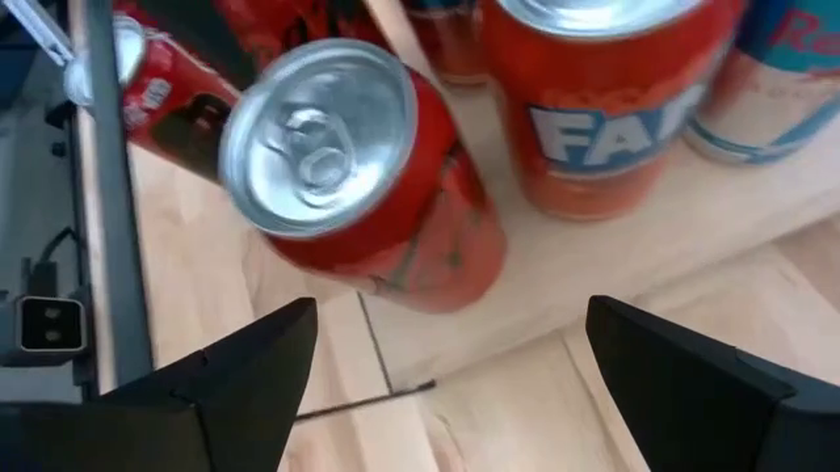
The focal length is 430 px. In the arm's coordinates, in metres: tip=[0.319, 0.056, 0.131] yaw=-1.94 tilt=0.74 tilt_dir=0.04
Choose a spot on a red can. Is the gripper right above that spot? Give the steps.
Red can: pixel (355, 184)
Where the gripper would land: (510, 340)
Error right in the picture: about -0.015 m
Error up in the picture: about 0.025 m
Picture right, in the arm's axes = (cos(yaw), sin(yaw)) = (cos(-1.94), sin(-1.94)) = (-0.361, -0.933)
Picture up, in the arm's axes = (-sin(yaw), cos(yaw)) = (0.933, -0.361)
Move = error right * picture right + error up * picture up = -0.015 * (-0.361, -0.933) + 0.025 * (0.933, -0.361) = (0.029, 0.005) m
Goal = tip + move = (0.319, 0.056) + (0.029, 0.005) = (0.348, 0.061) m
Distance to move = sqrt(0.029^2 + 0.005^2) = 0.029 m
Lined up (within 0.02 m)? 0.029 >= 0.02, so no
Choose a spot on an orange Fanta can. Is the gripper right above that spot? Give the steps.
Orange Fanta can: pixel (604, 106)
Where the gripper would land: (510, 340)
Error right in the picture: about 0.040 m
Error up in the picture: about 0.048 m
Picture right, in the arm's axes = (cos(yaw), sin(yaw)) = (cos(-1.94), sin(-1.94)) = (-0.361, -0.933)
Picture up, in the arm's axes = (-sin(yaw), cos(yaw)) = (0.933, -0.361)
Move = error right * picture right + error up * picture up = 0.040 * (-0.361, -0.933) + 0.048 * (0.933, -0.361) = (0.030, -0.055) m
Goal = tip + move = (0.319, 0.056) + (0.030, -0.055) = (0.349, 0.001) m
Distance to move = sqrt(0.030^2 + (-0.055)^2) = 0.063 m
Lined up (within 0.02 m)? 0.063 >= 0.02, so no
